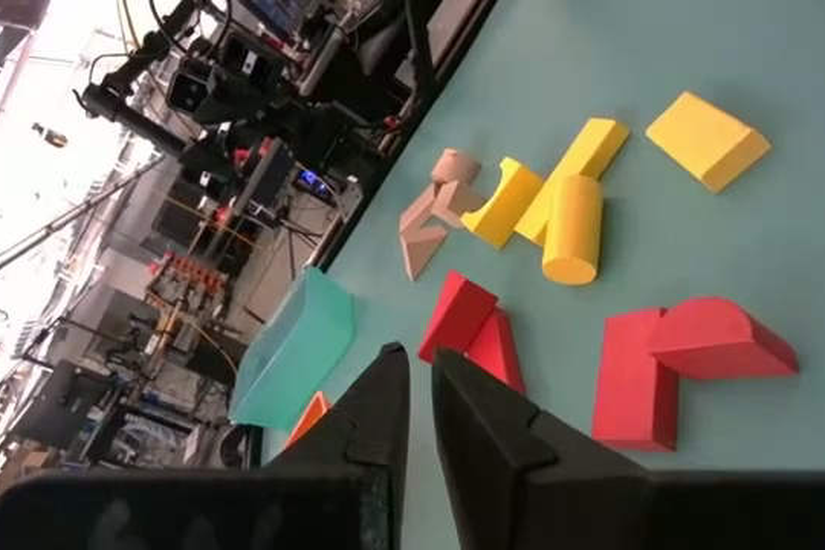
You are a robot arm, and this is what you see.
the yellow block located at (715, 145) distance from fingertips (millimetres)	179
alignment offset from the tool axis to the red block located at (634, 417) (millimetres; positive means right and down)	(88, 57)
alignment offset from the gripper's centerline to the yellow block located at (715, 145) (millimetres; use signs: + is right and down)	(132, -38)
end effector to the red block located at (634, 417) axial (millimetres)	61
